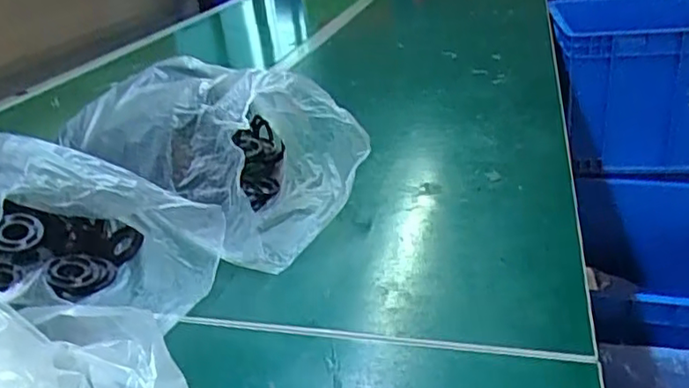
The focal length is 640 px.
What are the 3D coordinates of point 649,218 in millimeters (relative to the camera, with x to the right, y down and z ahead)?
(604, 48, 1264)

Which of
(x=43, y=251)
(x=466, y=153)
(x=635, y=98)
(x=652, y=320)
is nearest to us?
(x=43, y=251)

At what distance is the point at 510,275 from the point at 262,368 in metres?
0.21

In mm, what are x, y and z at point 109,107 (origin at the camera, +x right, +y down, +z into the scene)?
(-229, -85, 622)

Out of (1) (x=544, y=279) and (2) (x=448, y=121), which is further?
(2) (x=448, y=121)

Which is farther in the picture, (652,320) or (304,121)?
(652,320)

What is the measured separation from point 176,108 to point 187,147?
3.4 cm

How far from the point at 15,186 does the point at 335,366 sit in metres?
0.24

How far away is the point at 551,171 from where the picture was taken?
0.67 meters

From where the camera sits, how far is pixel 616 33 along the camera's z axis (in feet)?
3.83

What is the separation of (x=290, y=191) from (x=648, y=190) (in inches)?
35.30

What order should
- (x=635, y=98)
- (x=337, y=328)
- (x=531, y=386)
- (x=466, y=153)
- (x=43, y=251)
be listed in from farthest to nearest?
1. (x=635, y=98)
2. (x=466, y=153)
3. (x=43, y=251)
4. (x=337, y=328)
5. (x=531, y=386)

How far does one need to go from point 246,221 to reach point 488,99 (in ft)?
1.53

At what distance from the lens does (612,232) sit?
1.27 m

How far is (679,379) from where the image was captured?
82.1 cm

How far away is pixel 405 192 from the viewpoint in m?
0.64

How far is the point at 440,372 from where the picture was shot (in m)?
0.41

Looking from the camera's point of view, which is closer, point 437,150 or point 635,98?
point 437,150

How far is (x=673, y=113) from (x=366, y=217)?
0.88 metres

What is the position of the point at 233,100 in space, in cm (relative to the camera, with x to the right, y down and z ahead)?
(-9.3, -7.9, 54.0)

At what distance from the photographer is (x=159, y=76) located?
2.087ft

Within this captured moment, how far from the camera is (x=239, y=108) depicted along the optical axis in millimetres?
533

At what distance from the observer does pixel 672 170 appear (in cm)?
125.6
